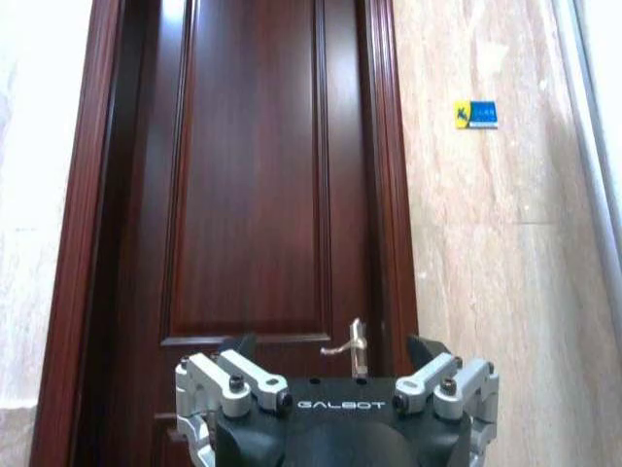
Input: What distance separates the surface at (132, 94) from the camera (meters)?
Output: 0.901 meters
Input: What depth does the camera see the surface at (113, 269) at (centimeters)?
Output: 79.7 centimeters
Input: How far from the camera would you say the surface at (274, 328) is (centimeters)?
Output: 83.5 centimeters
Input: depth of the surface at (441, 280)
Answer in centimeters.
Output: 78.6 centimeters
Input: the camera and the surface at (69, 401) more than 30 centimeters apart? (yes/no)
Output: Yes
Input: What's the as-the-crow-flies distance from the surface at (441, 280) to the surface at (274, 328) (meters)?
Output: 0.440 meters
